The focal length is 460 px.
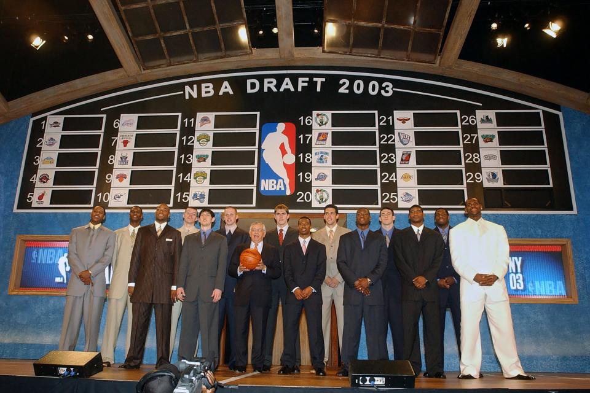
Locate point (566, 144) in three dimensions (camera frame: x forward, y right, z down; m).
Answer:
(7.03, 4.17, -0.80)

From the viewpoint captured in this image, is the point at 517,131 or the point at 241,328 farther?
the point at 517,131

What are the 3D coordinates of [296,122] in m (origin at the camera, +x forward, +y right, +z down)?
(7.35, 0.02, -1.19)

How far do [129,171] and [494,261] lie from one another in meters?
5.45

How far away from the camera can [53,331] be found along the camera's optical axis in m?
6.82

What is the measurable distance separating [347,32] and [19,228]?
19.8ft

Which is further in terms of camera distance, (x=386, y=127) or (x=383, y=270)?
(x=386, y=127)

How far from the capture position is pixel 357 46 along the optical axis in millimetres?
7281

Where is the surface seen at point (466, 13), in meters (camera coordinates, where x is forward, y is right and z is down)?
(6.41, 2.40, -2.56)

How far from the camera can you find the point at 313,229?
6.75m

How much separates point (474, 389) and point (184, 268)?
318 cm

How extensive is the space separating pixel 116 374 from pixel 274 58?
5.29 m

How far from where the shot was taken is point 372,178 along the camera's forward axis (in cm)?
698

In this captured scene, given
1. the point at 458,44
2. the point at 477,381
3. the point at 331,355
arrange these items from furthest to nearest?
the point at 458,44, the point at 331,355, the point at 477,381

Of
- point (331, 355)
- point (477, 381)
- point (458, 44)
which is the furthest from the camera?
point (458, 44)

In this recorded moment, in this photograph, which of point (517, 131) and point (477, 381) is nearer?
point (477, 381)

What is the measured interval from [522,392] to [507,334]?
160 centimetres

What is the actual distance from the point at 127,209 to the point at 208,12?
10.8 ft

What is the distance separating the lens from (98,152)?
7426mm

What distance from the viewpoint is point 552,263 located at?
661 cm

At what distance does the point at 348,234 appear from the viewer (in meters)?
5.12

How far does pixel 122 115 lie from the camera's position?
25.1 feet

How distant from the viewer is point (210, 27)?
283 inches
